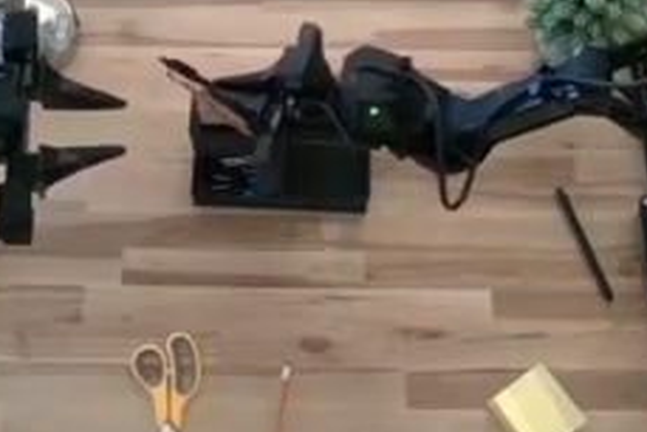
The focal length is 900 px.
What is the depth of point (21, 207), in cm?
68.6
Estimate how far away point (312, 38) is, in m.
0.965
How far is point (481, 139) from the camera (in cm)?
86.4
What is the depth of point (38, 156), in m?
0.712
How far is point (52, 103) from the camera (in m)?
0.764
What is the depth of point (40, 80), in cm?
74.0
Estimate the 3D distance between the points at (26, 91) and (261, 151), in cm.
24.7
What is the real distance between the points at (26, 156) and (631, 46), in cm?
50.2
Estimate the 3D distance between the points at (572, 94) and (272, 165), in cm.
29.5
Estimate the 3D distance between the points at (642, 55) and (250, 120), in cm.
39.7
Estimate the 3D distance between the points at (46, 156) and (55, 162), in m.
0.010
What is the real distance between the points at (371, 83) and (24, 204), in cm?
33.3
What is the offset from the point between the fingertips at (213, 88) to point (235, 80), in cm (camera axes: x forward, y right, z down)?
-0.9, 2.5, -0.9
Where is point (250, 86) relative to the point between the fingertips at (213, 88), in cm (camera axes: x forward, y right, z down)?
-1.0, 4.0, -0.3
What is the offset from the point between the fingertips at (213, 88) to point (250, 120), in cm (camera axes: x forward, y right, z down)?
-1.2, 4.0, 3.4
